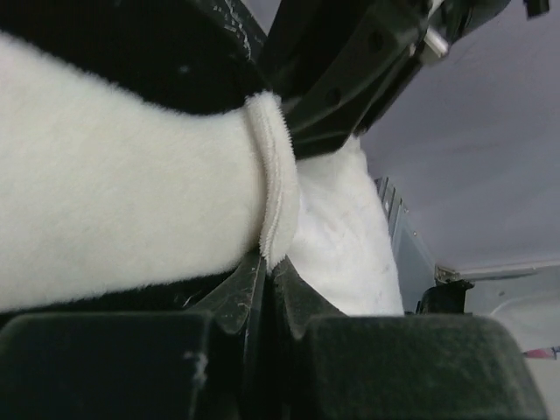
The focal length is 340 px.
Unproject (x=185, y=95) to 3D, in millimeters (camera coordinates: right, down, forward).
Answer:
(-34, -45, 132)

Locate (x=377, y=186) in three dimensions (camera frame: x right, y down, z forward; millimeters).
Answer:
(185, -45, 611)

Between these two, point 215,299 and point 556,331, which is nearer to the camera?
point 215,299

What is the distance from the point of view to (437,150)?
55.4 centimetres

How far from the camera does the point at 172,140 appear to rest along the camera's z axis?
5.13 inches

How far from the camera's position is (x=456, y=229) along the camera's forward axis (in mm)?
658

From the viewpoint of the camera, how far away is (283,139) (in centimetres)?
13.9

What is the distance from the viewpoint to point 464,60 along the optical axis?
1.485 ft

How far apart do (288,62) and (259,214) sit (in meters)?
0.093

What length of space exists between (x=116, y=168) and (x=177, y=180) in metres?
0.021

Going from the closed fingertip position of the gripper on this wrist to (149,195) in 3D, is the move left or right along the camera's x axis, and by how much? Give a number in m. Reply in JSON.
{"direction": "left", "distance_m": 0.044}

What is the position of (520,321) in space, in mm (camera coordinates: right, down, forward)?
(226, 100, 310)

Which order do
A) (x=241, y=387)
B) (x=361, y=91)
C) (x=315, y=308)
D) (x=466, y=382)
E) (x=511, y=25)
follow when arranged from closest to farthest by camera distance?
(x=466, y=382) < (x=241, y=387) < (x=315, y=308) < (x=361, y=91) < (x=511, y=25)

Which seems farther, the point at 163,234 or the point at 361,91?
the point at 361,91

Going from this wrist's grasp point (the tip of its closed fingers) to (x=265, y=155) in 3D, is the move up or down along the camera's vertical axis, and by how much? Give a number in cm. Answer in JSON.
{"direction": "up", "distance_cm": 4.2}

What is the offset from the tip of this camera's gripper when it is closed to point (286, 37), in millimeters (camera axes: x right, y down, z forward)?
(8, -109, 26)

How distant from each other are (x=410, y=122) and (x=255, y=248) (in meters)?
0.480

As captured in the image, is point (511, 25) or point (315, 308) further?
point (511, 25)

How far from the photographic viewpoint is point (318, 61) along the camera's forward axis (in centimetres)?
18.2

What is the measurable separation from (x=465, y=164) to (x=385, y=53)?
0.488m

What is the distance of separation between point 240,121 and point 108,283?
0.078 meters

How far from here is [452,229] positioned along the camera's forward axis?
66.0 cm

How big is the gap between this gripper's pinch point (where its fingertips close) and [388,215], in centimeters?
49.4

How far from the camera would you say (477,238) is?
25.79 inches

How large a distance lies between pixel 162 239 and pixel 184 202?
16mm

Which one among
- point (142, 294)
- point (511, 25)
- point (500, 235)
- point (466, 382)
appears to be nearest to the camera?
point (466, 382)

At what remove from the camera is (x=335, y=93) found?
0.558 ft
